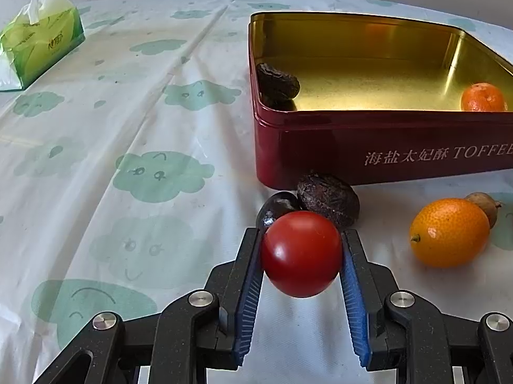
Input: So the gripper opens to 12mm. Is the red tomato located at <302, 247> narrow enough for it?
Output: No.
Input: If someone slid the green tissue pack over to the red tomato located at <302, 247>, would it travel up or down in the frame?
Output: Down.
Input: The red tomato located at <302, 247> is the target. Which way does the green tissue pack have to move in the image to reach it, right or left?
Output: Right.
